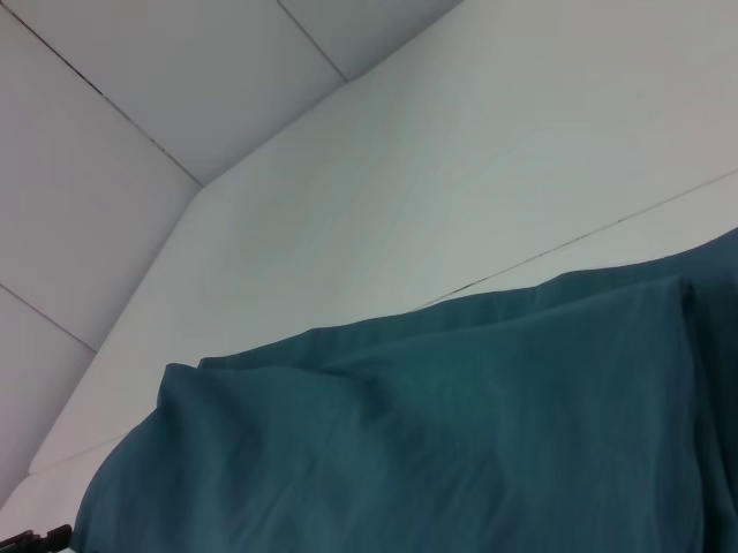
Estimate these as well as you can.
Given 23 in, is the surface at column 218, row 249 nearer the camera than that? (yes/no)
no
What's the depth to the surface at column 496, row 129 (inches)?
It's about 24.1 in away.
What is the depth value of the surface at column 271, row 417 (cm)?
It's about 54.7 cm away.
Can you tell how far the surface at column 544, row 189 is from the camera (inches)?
19.5 in or so.
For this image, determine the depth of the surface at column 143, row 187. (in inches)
It's 47.6 in away.
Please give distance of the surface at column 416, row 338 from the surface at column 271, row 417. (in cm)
About 14.5 cm.
